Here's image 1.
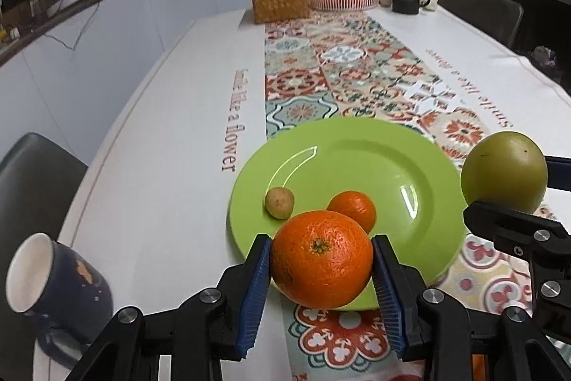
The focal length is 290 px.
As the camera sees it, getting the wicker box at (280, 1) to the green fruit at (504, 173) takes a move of 19.6 cm right, 46.4 cm down and 57.8 cm back.
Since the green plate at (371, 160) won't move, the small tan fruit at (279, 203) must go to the right in the image to meet it.
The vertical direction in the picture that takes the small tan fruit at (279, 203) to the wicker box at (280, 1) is up.
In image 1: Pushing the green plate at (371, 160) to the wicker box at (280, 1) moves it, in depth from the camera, farther
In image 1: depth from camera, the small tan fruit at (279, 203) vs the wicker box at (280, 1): closer
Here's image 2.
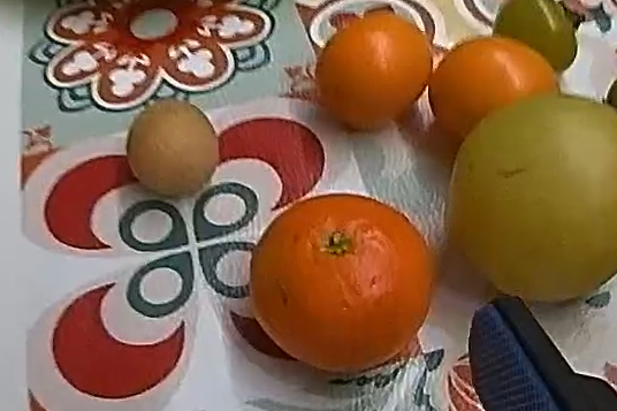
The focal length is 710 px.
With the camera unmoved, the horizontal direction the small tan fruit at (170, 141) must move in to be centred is right.
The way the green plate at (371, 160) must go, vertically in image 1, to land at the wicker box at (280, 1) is up.
